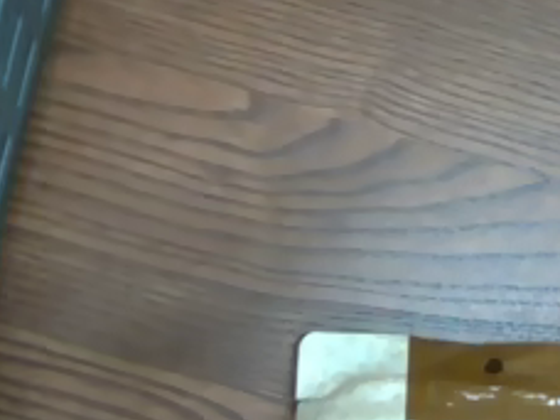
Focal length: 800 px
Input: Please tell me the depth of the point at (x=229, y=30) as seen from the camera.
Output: 35.7 centimeters
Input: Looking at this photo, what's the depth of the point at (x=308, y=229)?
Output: 33.9 centimeters
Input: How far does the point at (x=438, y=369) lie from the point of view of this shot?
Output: 30.3 centimeters
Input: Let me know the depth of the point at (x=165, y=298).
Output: 33.6 centimeters
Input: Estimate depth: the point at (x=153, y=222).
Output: 34.3 centimeters
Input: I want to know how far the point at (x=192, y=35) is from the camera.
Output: 35.8 centimeters
